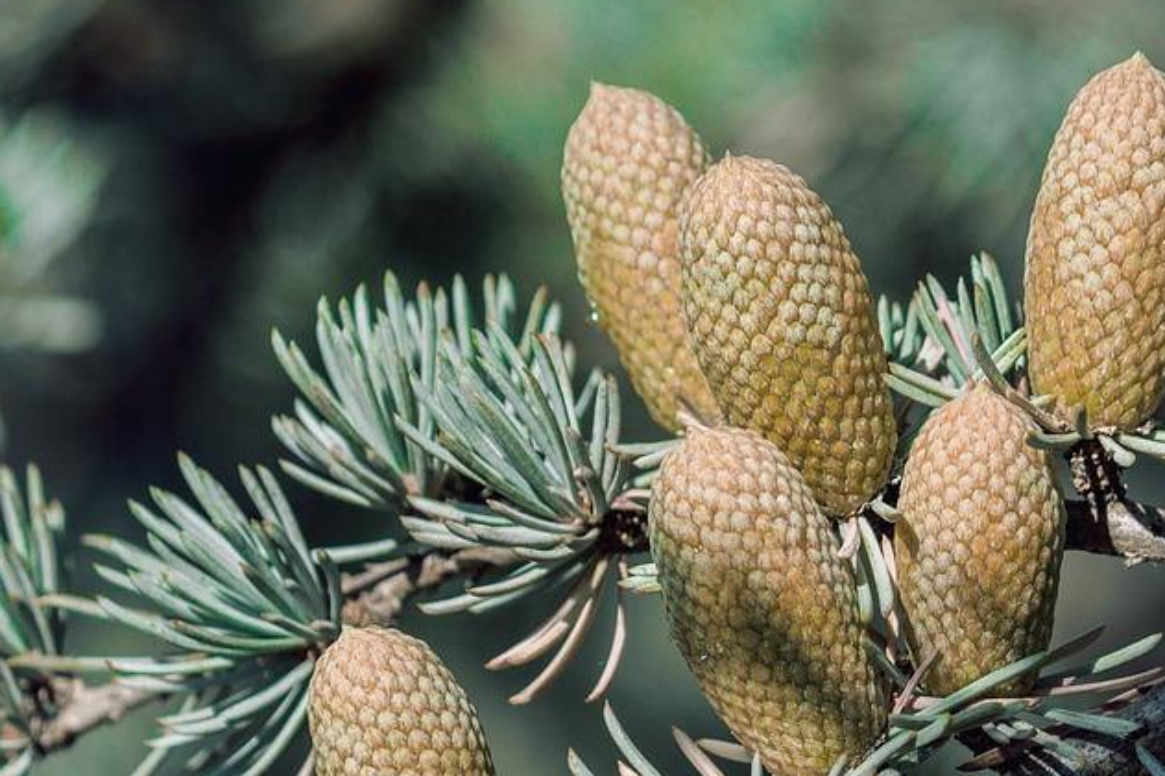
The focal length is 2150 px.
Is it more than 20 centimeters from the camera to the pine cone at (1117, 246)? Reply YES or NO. YES
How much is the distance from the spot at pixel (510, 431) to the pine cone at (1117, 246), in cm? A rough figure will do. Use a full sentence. The real-world distance between the spot at pixel (510, 431) and the pine cone at (1117, 246) is approximately 12 centimeters.
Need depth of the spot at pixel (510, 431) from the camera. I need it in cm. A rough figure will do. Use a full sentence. The depth of the spot at pixel (510, 431) is 40 centimeters.
